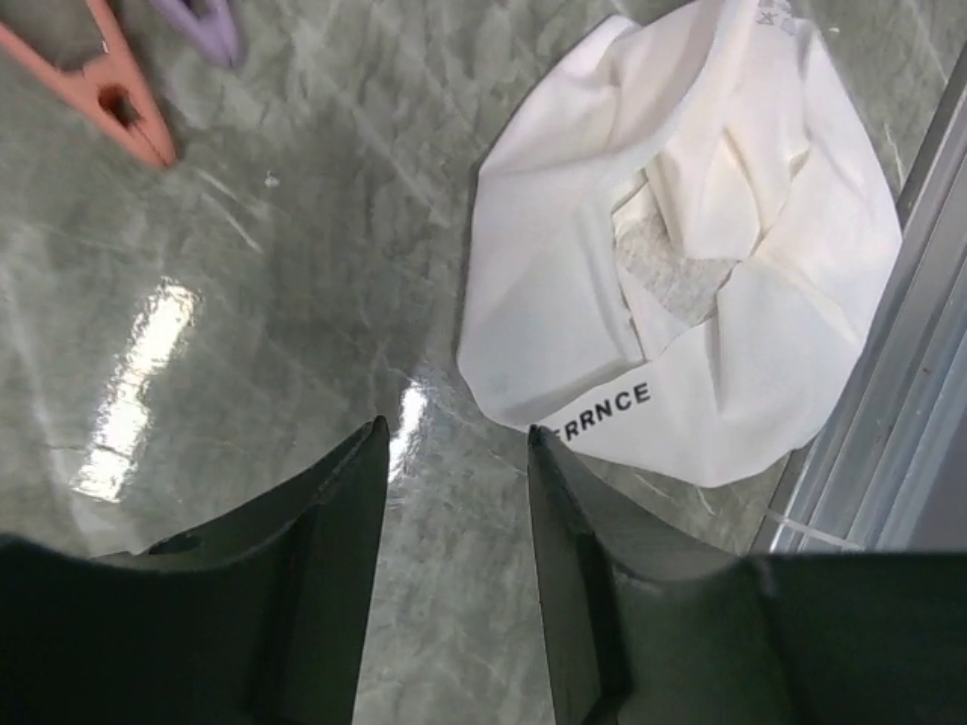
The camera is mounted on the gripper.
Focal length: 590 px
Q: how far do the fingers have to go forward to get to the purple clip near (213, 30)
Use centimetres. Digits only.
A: 9.7
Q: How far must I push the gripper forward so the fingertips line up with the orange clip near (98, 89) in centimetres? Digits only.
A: 7.5
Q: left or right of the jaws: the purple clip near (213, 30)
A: left
